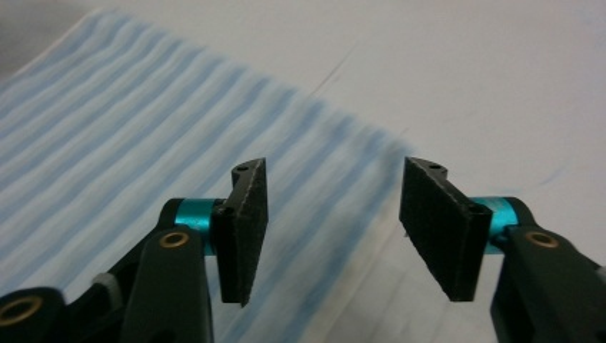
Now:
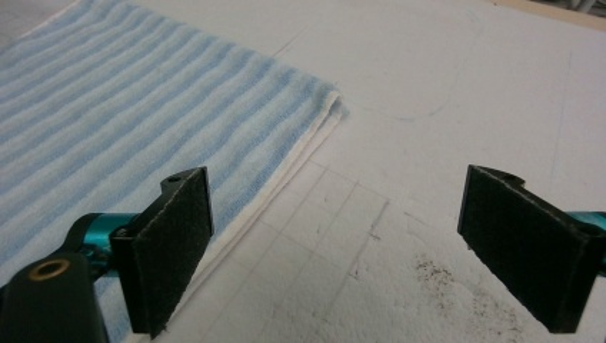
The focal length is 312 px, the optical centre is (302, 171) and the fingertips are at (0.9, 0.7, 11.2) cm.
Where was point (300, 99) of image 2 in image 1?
[363, 161]
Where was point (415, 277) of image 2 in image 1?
out of view
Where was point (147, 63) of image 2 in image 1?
[161, 108]
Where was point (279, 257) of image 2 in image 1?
out of view
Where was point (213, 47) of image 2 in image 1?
[242, 83]
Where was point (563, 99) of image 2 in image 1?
out of view
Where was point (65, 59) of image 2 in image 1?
[66, 103]
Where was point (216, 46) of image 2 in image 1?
[246, 81]
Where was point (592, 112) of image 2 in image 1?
out of view
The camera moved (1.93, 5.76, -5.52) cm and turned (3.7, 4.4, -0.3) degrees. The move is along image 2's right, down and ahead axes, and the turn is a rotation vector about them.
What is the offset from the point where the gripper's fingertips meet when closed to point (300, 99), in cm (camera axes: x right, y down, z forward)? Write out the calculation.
Same point in image 1: (363, 161)
Lens distortion: small
Corrected for the turn = (363, 161) rotated by (-3.7, -4.4, 0.3) degrees = (338, 181)
Disparity in y = 181 - 99 = 82 px
Pixels from centre = 181 - 171 = 10 px
Depth = (focal length * move down - pixels from centre * move ahead) / disparity = (312 * 5.76 - 10 * (-5.52)) / 82 = (1797.12 - (-55.2)) / 82 = 1852.32 / 82 = 22.6 cm
Right of the camera = (x - centre x) * depth / focal length = (300 - 302) * 22.6 / 312 = -0.1 cm
Down from the camera = (y - centre y) * depth / focal length = (99 - 171) * 22.6 / 312 = -5.2 cm
From the fingertips = (right, down, depth) - fingertips = (-0.1, -5.2, 22.6) - (0.9, 0.7, 11.2) = (-1.0, -5.9, 11.4) cm
Between the fingers? no
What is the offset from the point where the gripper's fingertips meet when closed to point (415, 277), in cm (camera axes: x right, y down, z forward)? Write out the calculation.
Same point in image 1: out of view, so can't triangulate
Depth: about 14.5 cm
Right of the camera = (x - centre x) * depth / focal length = (415 - 302) * 14.5 / 312 = 5.3 cm
Down from the camera = (y - centre y) * depth / focal length = (277 - 171) * 14.5 / 312 = 4.9 cm
From the fingertips = (right, down, depth) - fingertips = (5.3, 4.9, 14.5) - (0.9, 0.7, 11.2) = (4.4, 4.2, 3.3) cm
Between the fingers? no
